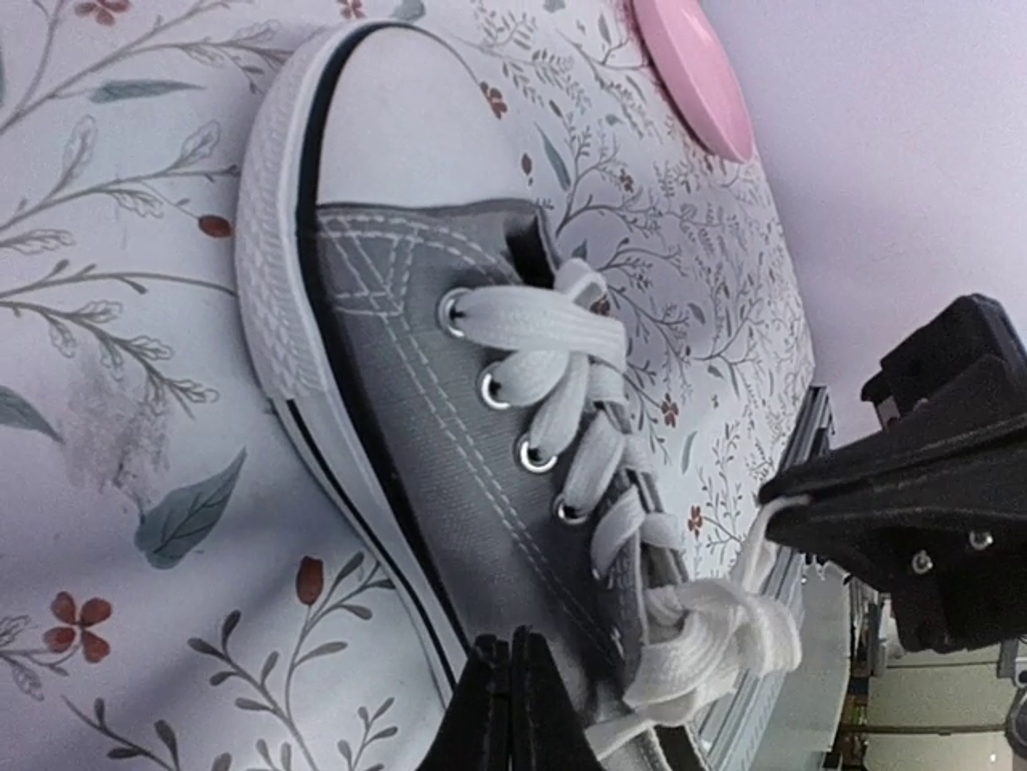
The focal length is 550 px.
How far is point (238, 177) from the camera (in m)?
0.115
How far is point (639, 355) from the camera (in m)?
0.251
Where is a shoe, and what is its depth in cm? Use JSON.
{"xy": [437, 365], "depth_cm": 10.0}
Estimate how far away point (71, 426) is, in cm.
8.1
